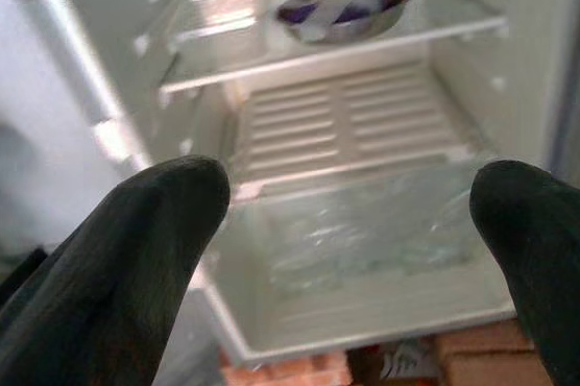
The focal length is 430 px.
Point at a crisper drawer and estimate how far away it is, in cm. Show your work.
Location: (353, 247)
Edge pixels: (317, 81), (364, 343)
Span in pixels = sqrt((364 - 317)^2 + (343 - 81)^2) = 266 px
True span: about 40.6 cm
Distance from the camera = focal length * true span / span in pixels = 430 * 40.6 / 266 = 65.6 cm
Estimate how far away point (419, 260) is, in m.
0.657
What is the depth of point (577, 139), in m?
0.381
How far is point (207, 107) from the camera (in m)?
0.585
